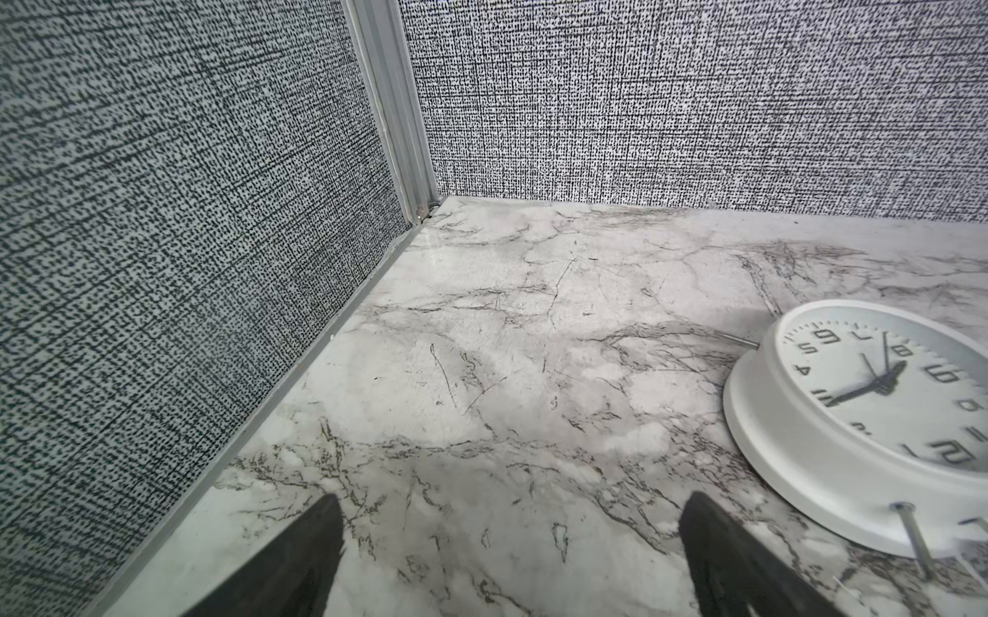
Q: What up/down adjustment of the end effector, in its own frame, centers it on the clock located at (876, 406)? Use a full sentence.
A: For the arm to point straight at the clock located at (876, 406), its up/down shift in the gripper's own frame is 0.8 inches down.
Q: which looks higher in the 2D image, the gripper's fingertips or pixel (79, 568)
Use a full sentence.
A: In the 2D image, the gripper's fingertips appear higher than pixel (79, 568).
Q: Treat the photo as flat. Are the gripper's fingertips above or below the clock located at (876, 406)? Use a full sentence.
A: The gripper's fingertips appear below the clock located at (876, 406) in the photo.
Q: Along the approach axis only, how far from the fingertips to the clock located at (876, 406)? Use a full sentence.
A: The clock located at (876, 406) lies ahead of the gripper tips, along the gripper axis, by 2.5 inches.
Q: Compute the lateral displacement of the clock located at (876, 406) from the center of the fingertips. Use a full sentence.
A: Centering the tool tip on the clock located at (876, 406) calls for a sideways translation of 6.9 inches right.
